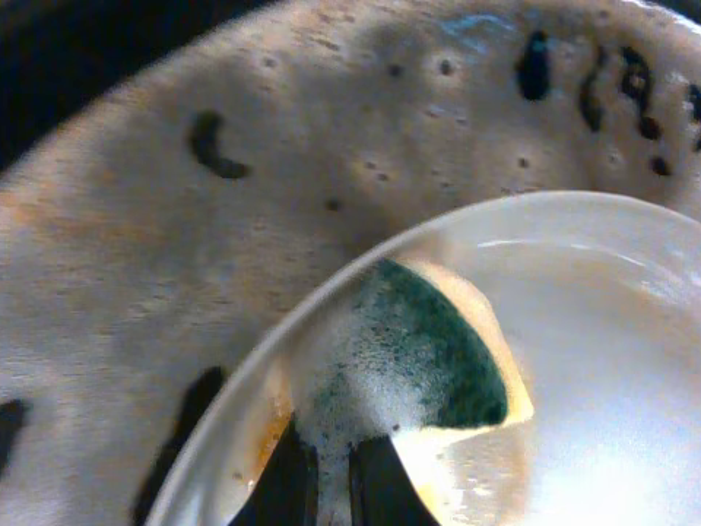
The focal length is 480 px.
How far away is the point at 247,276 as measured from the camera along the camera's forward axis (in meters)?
0.102

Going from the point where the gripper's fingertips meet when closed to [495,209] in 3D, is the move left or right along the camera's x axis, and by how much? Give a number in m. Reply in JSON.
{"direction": "right", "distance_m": 0.040}

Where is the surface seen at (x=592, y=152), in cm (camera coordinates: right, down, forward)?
(6.5, -3.0, 12.8)

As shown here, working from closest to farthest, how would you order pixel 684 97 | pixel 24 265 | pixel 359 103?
pixel 24 265, pixel 359 103, pixel 684 97

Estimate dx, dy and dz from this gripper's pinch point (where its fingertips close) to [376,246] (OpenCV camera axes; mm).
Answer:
(9, -38, 15)

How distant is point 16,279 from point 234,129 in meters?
0.052

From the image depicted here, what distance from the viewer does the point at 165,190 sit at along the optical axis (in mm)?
96

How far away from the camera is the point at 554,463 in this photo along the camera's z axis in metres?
0.126

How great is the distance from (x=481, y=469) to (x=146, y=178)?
0.103m

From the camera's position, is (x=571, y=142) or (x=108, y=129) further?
(x=571, y=142)

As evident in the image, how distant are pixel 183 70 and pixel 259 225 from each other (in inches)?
1.39

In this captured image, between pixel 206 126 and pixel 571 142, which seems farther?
pixel 571 142

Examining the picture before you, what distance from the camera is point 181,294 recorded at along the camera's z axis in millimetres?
97

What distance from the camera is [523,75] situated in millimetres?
122

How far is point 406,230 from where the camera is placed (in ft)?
0.369

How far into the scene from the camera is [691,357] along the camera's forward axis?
14.0 cm

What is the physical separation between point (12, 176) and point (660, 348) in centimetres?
16.6

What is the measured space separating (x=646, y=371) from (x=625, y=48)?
9.0 centimetres

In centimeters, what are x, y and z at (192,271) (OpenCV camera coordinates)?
(-3.3, 0.2, 9.8)

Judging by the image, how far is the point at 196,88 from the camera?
0.097 m

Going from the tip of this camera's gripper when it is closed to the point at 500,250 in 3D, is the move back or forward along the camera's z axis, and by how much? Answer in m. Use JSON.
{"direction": "forward", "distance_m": 0.025}

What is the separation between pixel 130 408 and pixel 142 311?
0.020 metres

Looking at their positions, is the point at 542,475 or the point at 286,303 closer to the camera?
the point at 286,303

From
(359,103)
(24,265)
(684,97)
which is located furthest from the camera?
(684,97)

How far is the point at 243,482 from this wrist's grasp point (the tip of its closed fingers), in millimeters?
23

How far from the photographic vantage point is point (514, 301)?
12.2 centimetres

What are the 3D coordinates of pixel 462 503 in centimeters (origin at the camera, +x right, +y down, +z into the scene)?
(2.7, 5.8, 11.4)
